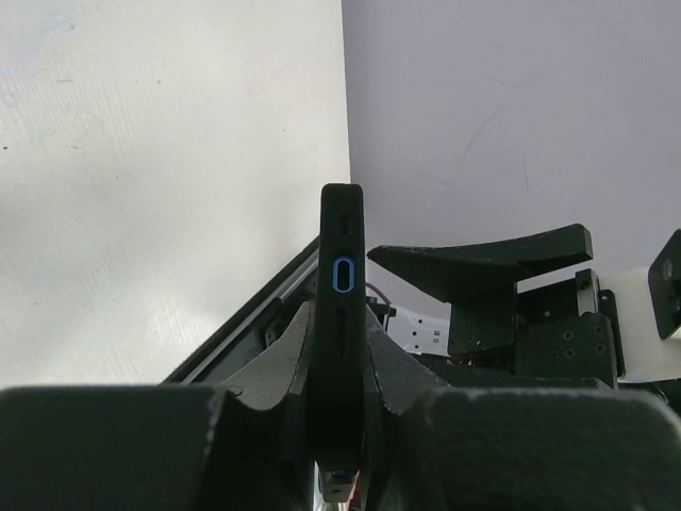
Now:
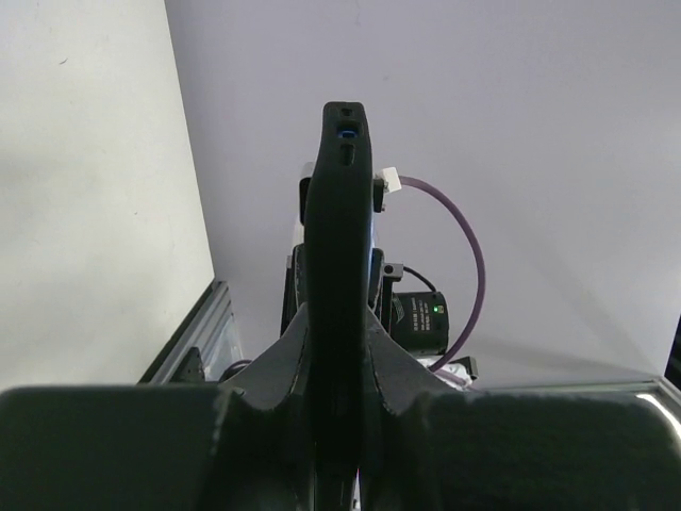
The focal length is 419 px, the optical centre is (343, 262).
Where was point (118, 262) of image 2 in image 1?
[263, 172]
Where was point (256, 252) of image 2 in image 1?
[394, 186]
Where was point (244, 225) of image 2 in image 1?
[386, 157]
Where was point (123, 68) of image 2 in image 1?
out of view
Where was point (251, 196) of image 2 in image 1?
[397, 128]
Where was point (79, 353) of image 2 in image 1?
[222, 244]
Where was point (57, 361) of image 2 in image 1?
[205, 245]
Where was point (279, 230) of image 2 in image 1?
[419, 166]
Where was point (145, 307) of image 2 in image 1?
[282, 217]
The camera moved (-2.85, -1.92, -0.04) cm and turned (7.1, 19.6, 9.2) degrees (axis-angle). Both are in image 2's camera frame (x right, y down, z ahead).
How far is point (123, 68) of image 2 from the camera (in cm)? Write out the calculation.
Same point in image 1: out of view, so can't triangulate
Depth by eye ≈ 48.7 cm
